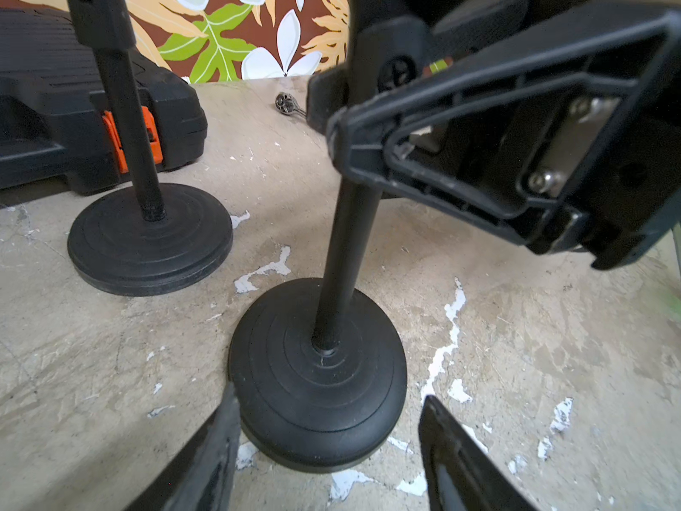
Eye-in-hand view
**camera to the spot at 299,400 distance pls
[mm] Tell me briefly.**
The spot at 299,400 has a depth from the camera of 155 mm.

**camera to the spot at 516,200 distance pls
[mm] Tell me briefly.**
The spot at 516,200 has a depth from the camera of 97 mm.

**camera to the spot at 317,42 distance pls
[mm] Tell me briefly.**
The spot at 317,42 has a depth from the camera of 672 mm.

